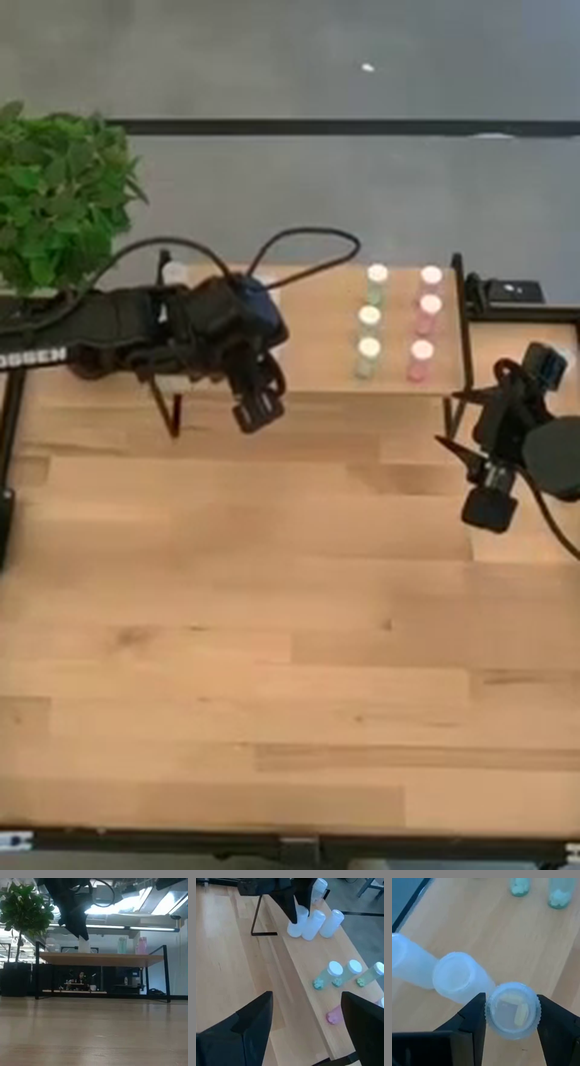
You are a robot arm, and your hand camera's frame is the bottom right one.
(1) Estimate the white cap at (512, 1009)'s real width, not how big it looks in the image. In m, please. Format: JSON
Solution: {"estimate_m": 0.031}
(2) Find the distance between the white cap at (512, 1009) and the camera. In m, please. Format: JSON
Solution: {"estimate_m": 0.094}
